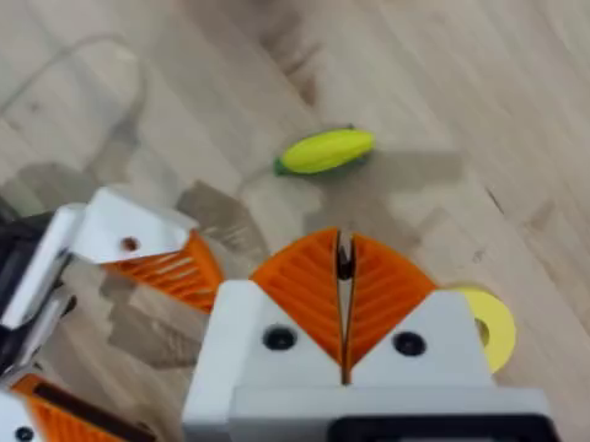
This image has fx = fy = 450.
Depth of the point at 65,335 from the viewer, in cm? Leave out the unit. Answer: 44.9
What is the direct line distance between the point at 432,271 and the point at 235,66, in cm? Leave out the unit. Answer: 26.8
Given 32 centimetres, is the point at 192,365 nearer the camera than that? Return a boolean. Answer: false
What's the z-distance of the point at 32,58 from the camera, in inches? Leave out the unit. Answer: 16.1
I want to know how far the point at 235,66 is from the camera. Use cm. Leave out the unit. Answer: 40.8
